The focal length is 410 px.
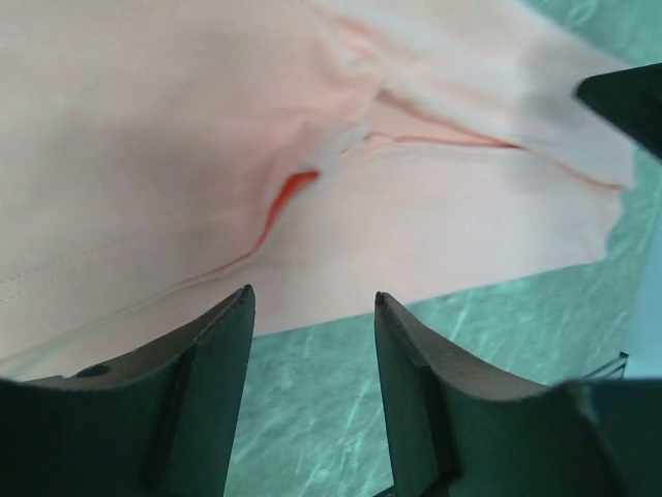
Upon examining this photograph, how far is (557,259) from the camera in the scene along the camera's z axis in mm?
435

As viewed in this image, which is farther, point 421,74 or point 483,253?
point 483,253

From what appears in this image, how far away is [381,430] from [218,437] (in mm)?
249

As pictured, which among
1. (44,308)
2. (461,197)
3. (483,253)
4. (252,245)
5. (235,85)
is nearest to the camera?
(44,308)

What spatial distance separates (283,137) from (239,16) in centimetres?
5.7

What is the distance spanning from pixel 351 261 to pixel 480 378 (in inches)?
7.32

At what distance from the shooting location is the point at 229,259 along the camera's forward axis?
0.206 meters

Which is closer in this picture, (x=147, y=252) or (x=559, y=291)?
(x=147, y=252)

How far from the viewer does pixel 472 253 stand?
0.337 meters

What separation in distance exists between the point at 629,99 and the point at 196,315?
0.271m

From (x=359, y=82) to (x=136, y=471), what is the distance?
214 millimetres

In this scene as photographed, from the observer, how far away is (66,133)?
15.5 centimetres

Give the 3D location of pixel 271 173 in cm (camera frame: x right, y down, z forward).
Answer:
(-3.0, -4.0, 20.9)

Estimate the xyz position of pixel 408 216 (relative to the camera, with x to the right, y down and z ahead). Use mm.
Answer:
(54, -24, 279)

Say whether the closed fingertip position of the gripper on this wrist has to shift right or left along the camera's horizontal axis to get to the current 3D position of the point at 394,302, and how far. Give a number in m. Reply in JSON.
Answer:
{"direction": "right", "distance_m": 0.027}

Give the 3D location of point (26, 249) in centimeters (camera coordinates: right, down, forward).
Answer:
(-11.8, -0.1, 15.6)

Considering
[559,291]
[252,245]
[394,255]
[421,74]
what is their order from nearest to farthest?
[252,245] < [421,74] < [394,255] < [559,291]

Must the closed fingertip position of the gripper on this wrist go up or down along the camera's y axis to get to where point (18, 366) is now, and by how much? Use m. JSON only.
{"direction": "down", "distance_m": 0.029}

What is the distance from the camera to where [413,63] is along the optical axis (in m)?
0.247

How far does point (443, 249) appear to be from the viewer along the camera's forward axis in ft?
1.021

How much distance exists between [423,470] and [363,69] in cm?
20.9

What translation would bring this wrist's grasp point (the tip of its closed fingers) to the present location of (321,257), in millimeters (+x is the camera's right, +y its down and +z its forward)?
(1, -14, 94)

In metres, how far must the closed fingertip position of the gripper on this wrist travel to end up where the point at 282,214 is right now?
0.082

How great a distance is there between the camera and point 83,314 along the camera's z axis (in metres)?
0.172

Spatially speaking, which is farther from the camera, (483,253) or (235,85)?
(483,253)

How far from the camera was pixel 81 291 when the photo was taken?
0.170 metres

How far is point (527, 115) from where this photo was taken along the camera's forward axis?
1.097ft
